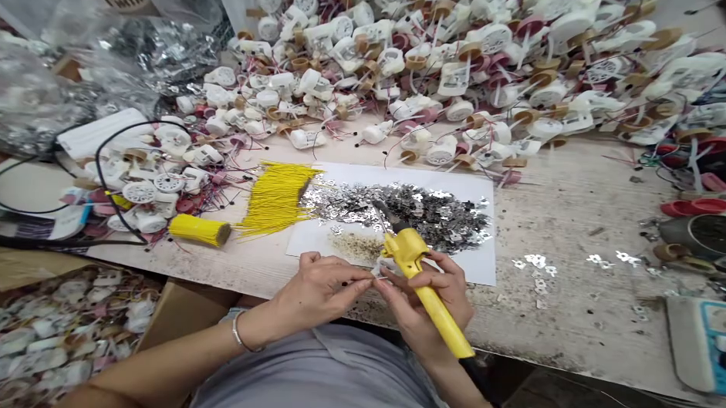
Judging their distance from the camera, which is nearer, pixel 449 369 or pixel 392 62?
pixel 449 369

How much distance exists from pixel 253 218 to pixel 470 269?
0.325 meters

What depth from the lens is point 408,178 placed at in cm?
40.9

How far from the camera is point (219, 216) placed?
356mm

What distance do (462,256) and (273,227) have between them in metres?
0.275

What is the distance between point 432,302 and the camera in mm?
232

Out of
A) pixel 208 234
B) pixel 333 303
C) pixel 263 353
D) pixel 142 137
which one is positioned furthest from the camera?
pixel 142 137

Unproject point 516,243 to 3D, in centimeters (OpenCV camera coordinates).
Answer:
(20.7, 7.3, 38.3)

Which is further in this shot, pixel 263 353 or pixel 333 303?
pixel 263 353

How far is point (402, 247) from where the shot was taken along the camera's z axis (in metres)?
0.261

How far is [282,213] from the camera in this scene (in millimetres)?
359

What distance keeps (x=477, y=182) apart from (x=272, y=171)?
32.9 cm

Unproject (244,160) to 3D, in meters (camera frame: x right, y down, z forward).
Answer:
(-0.214, -0.106, 0.403)

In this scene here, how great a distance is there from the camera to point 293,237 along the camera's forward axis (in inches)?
13.81

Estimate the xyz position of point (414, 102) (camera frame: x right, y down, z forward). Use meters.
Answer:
(0.077, -0.213, 0.410)

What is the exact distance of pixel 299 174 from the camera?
1.276 ft

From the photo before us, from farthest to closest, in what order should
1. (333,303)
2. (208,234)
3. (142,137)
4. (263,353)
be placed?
(142,137) → (208,234) → (263,353) → (333,303)

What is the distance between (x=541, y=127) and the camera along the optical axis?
407 mm

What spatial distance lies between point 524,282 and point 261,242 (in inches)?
14.37

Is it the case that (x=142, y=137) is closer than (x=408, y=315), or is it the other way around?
(x=408, y=315)

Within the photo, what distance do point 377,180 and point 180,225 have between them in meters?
0.313

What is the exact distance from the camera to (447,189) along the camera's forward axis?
40.2 cm

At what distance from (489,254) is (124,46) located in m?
0.739
